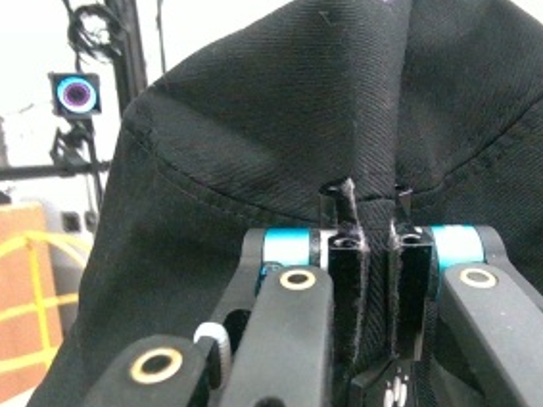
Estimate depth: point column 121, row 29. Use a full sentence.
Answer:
The distance from the camera to point column 121, row 29 is 147cm.
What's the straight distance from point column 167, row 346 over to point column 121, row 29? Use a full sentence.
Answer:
In the real scene, point column 167, row 346 and point column 121, row 29 are separated by 162cm, point to point.
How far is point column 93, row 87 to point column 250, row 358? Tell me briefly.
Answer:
Straight-line distance, point column 93, row 87 to point column 250, row 358: 143cm.
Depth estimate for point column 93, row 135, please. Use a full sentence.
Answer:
The estimated depth of point column 93, row 135 from the camera is 141cm.
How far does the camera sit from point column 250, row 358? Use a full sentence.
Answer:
The estimated depth of point column 250, row 358 from the camera is 6cm.
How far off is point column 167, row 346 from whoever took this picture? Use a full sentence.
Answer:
The distance between the camera and point column 167, row 346 comes out to 6cm.
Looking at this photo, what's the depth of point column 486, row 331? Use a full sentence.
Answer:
From the viewpoint of this photo, point column 486, row 331 is 6cm away.
